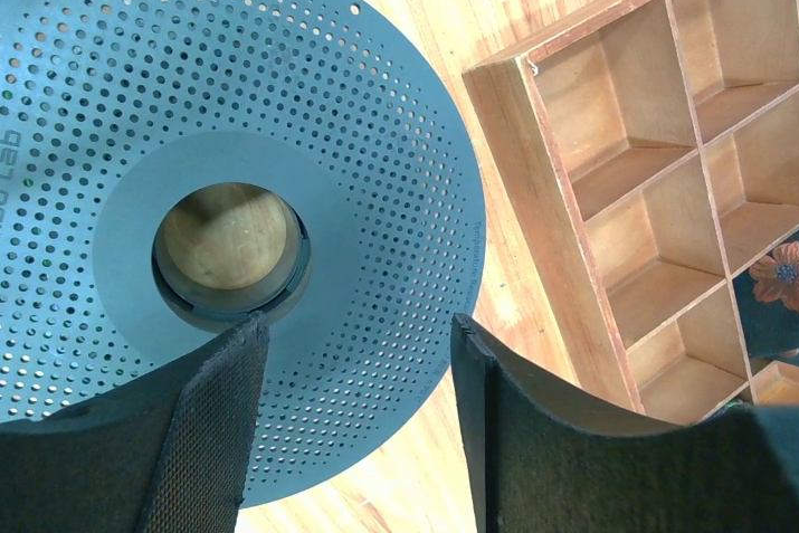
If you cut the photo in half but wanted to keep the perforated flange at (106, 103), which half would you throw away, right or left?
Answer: right
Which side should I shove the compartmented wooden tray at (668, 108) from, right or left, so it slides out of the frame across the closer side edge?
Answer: left
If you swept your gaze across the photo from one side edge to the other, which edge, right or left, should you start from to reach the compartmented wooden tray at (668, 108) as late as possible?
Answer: left
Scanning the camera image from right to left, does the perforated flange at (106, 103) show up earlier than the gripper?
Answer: no
